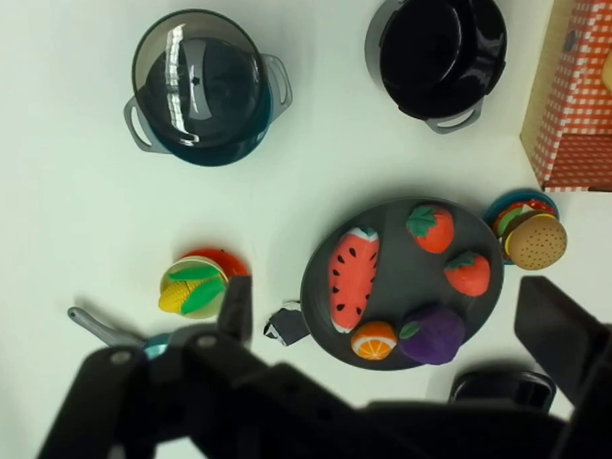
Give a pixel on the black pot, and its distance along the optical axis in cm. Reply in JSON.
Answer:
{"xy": [440, 50], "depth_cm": 50.5}

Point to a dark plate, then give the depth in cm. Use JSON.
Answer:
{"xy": [319, 289], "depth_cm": 60.6}

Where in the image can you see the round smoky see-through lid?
(195, 81)

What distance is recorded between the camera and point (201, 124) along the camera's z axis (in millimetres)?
421

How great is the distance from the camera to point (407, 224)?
22.47 inches

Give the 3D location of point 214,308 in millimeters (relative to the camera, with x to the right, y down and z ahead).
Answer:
(-107, 92, 568)

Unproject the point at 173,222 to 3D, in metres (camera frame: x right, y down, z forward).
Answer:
(-0.154, -0.009, 0.564)

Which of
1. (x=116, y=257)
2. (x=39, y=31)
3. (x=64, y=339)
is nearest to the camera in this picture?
(x=39, y=31)

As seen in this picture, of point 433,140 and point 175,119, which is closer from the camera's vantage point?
point 175,119

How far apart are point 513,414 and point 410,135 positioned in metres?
0.480

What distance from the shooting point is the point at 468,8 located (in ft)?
1.511

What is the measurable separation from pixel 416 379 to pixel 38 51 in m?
0.631

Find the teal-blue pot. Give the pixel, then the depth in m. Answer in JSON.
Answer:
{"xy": [222, 153], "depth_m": 0.440}

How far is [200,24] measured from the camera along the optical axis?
0.401 m

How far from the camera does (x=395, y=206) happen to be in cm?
57.2

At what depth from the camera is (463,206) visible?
1.868ft

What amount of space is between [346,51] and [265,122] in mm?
131

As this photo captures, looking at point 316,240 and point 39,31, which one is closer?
point 39,31

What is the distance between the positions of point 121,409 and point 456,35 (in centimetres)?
49.9

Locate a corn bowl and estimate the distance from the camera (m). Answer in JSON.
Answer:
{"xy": [186, 287], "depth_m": 0.548}

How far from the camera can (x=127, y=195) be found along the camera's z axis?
21.37 inches

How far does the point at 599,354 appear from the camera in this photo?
0.119m

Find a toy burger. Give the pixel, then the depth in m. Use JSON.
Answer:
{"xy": [535, 241], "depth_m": 0.557}
